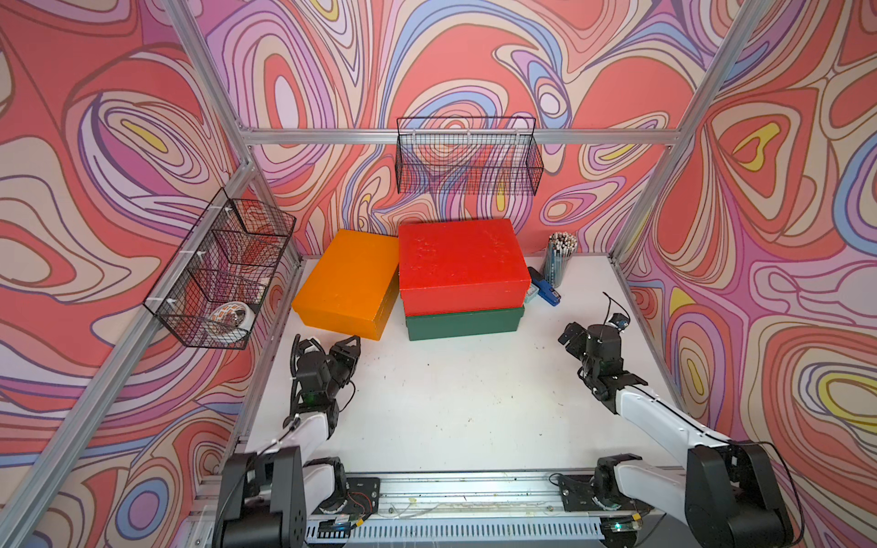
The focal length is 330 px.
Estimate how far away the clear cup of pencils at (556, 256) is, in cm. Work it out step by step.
Edge pixels: (546, 280), (567, 231)
True size ≈ 16.9 cm
Size in the image = sqrt((567 - 546)^2 + (280 - 231)^2) = 53 px
Depth = focal length * true size / size in the image = 330 * 16.9 / 53 = 105.2 cm
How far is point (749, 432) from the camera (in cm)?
72.5
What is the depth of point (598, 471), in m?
0.681
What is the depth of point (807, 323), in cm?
60.3
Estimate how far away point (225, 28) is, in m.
0.735
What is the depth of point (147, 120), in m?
0.640
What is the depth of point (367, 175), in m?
1.026
